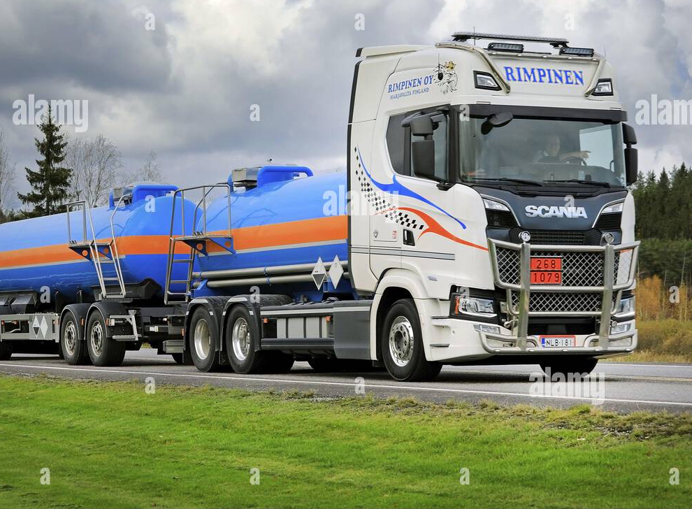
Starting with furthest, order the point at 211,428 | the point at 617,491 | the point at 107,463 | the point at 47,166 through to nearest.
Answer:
the point at 47,166
the point at 211,428
the point at 107,463
the point at 617,491

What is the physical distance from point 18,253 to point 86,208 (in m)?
4.30

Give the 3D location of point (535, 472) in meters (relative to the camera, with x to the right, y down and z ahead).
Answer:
(1.53, 1.77, 9.17)

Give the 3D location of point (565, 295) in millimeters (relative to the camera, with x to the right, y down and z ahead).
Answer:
(3039, 567, 15676)

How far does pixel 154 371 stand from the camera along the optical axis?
74.5 feet

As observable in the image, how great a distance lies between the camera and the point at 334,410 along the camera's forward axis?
13494 mm

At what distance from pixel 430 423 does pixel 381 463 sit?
5.97 ft

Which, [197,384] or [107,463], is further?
[197,384]

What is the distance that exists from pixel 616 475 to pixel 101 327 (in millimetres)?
18276

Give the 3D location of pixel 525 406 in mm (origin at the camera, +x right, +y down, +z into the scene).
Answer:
(1964, 1665, 12409)

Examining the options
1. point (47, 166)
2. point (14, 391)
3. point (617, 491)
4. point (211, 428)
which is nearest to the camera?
point (617, 491)

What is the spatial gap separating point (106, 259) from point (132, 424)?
11.9 m

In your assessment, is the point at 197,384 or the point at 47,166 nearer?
the point at 197,384

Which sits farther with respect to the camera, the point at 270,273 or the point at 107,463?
the point at 270,273

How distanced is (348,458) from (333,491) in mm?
1379

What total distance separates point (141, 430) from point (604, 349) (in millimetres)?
6599

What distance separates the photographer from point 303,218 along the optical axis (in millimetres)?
19598

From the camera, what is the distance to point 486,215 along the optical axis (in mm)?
15158

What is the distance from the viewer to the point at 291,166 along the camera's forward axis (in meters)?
22.0

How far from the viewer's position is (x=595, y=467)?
29.9 ft

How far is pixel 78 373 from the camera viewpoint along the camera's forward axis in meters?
22.8

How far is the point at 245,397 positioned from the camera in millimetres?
15606

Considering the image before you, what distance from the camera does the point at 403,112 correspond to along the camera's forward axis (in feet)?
54.8
